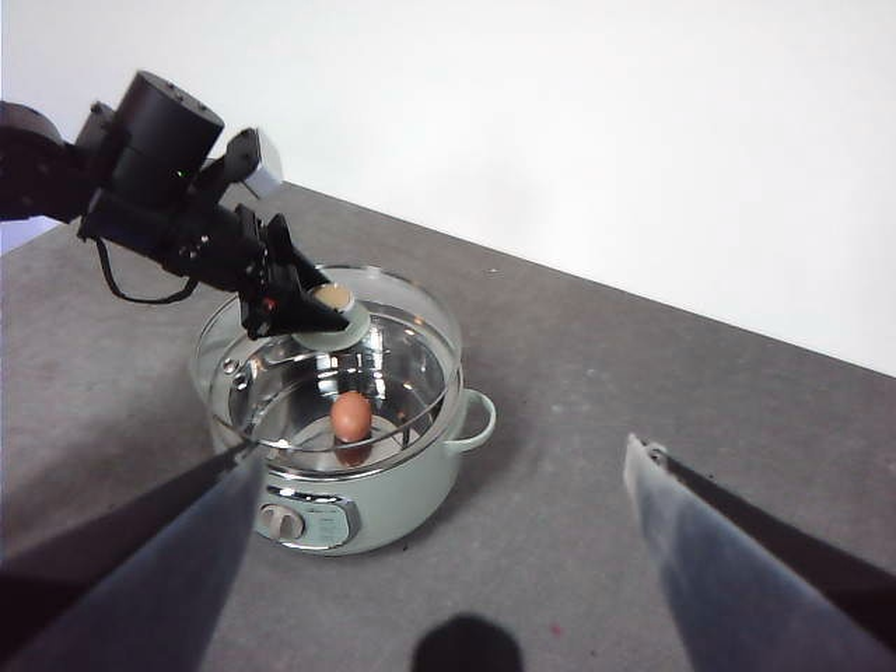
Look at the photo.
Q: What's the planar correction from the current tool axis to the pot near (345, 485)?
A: Left: 93 mm, down: 231 mm.
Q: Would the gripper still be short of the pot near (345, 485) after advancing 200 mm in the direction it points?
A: Yes.
